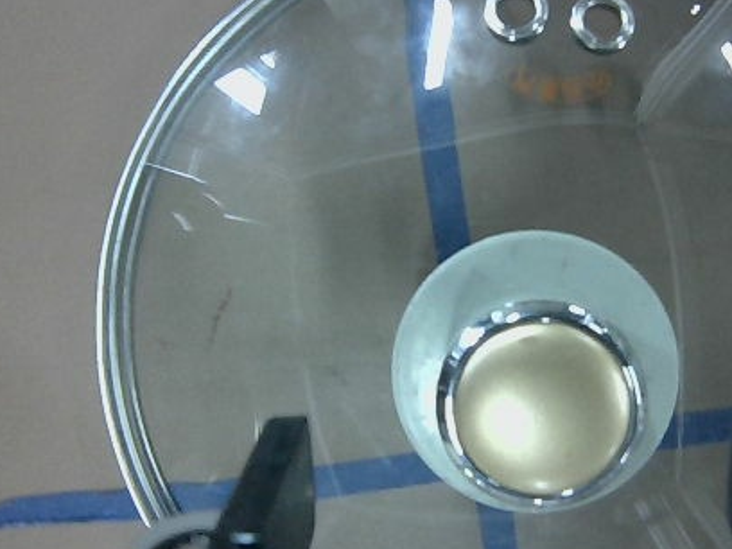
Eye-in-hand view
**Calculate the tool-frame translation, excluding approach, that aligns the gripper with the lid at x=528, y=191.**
You'd move 0.5 centimeters right and 3.9 centimeters up.

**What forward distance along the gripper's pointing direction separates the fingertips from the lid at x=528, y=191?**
8.6 centimeters more.

